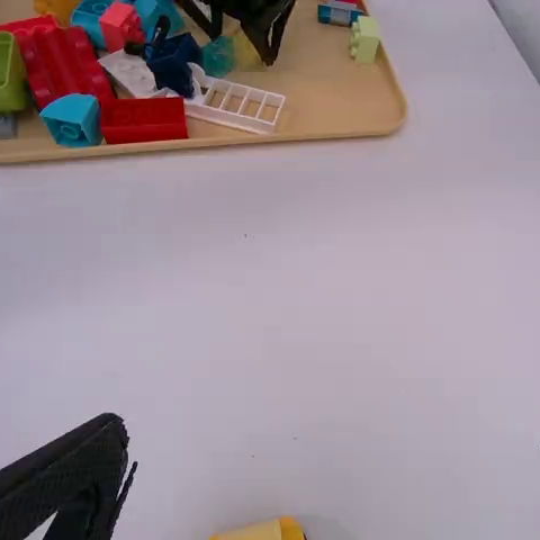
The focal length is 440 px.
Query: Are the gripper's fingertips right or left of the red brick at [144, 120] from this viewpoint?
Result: Right
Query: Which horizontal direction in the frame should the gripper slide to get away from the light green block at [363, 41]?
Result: Left
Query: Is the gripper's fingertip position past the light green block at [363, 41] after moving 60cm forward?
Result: Yes
